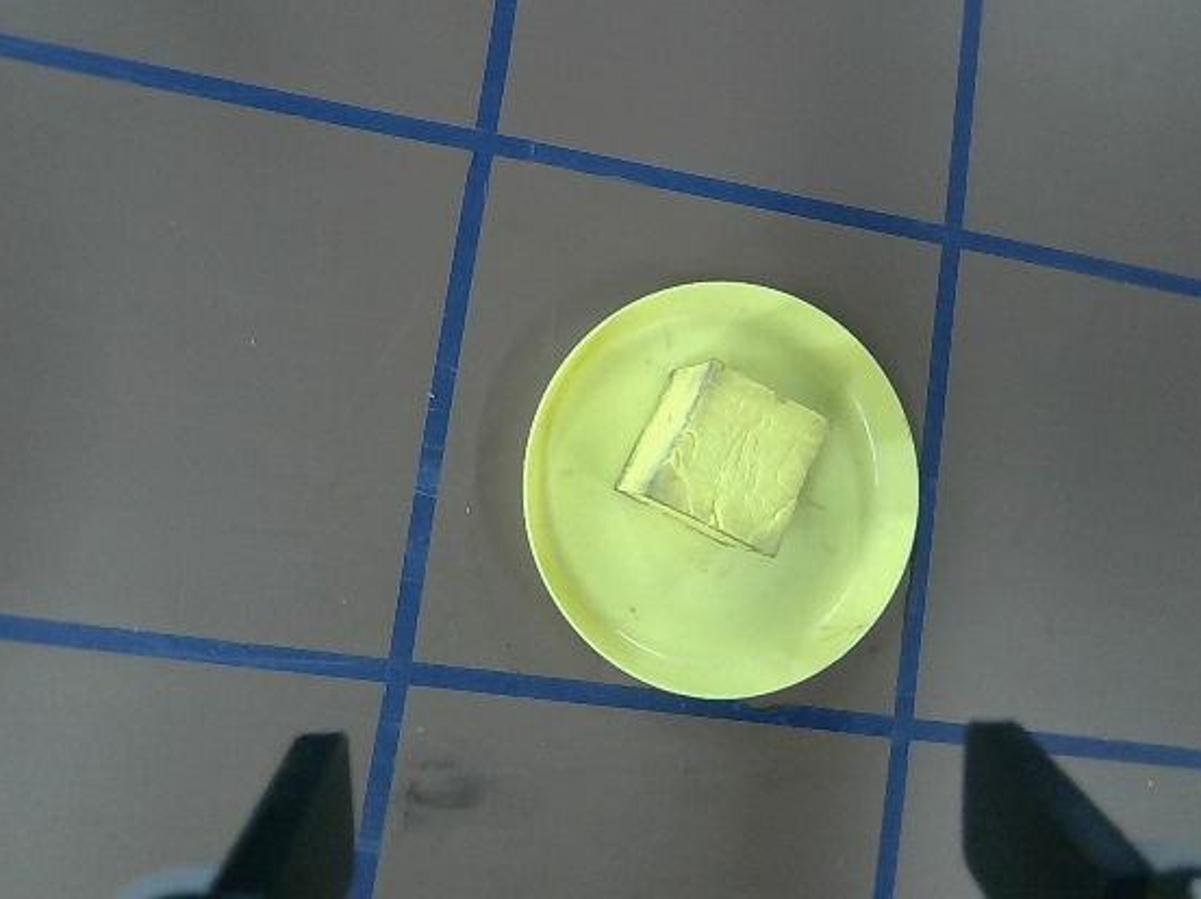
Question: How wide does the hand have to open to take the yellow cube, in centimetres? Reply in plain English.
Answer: That'd be about 7.1 centimeters.

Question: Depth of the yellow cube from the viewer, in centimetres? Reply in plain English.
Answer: Maybe 40.1 centimeters.

